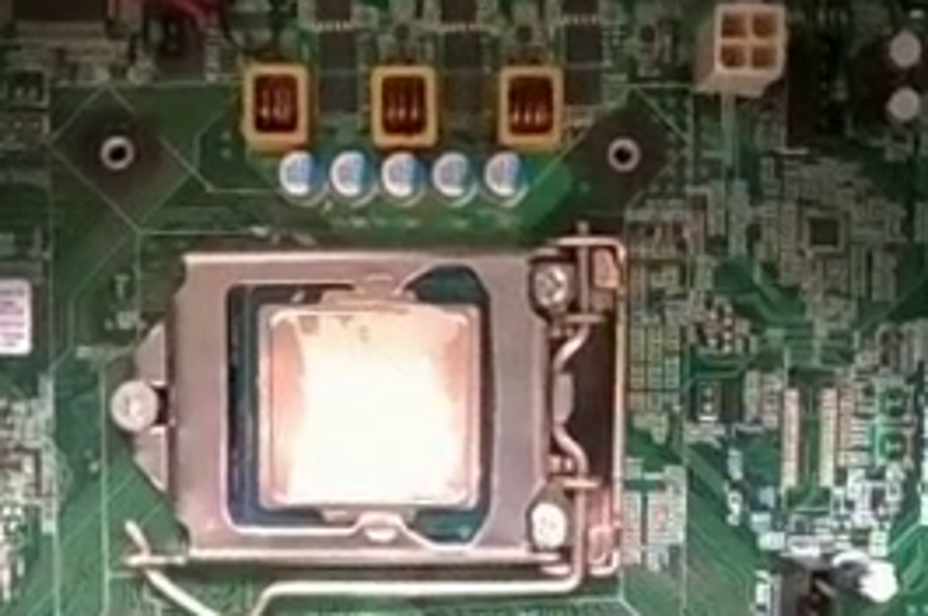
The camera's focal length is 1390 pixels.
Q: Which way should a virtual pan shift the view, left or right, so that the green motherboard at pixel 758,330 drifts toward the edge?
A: left
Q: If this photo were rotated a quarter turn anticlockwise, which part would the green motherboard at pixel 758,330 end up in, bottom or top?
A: top
